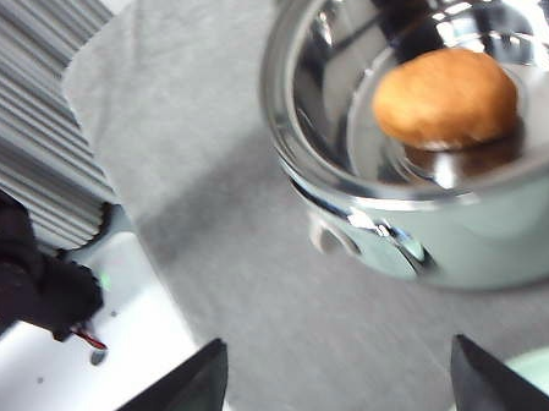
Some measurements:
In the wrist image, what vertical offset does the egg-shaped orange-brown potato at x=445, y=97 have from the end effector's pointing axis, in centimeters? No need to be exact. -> Up by 2 centimeters
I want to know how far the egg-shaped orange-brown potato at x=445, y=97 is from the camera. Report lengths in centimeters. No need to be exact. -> 33 centimeters
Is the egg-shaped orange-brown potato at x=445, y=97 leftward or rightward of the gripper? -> Right
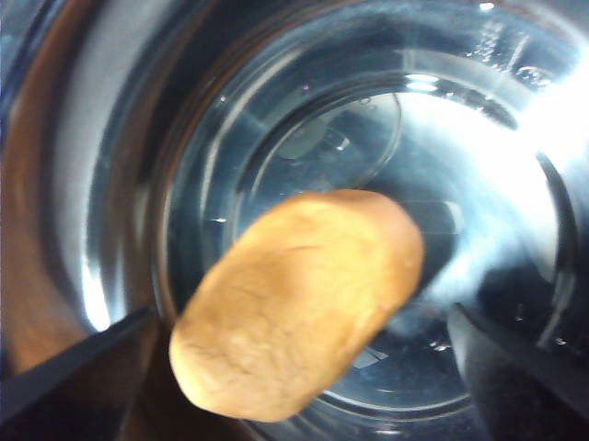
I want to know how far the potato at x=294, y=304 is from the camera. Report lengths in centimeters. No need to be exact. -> 11 centimeters
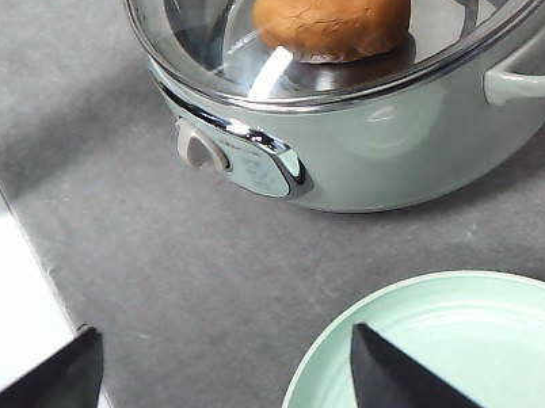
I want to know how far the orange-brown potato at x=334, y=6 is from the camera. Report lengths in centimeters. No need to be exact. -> 34 centimeters
